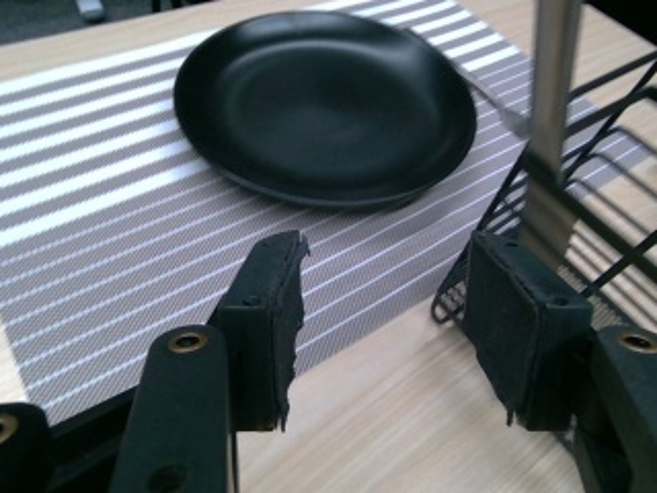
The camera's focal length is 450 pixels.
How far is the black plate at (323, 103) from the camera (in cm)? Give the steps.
Real size ≈ 20.4 cm
Opposite edges: (175, 109), (473, 109)
Apparent size = 473 - 175 = 298 px
Distance from the camera = focal length × real size / apparent size = 450 × 20.4 / 298 = 30.8 cm
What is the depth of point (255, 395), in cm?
7.9
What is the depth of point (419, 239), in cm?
28.2
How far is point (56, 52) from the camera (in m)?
0.35
